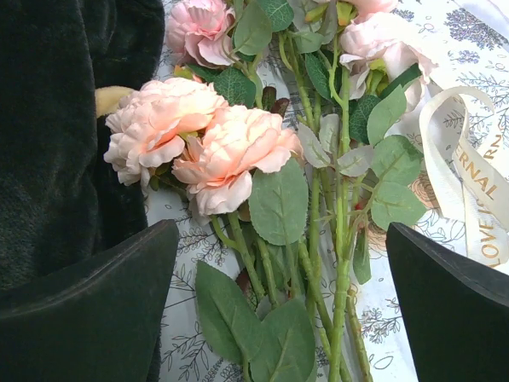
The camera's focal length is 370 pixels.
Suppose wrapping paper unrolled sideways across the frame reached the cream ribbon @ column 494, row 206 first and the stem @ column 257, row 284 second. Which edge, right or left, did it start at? right
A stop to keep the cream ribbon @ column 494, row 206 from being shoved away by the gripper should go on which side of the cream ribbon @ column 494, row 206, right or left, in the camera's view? right
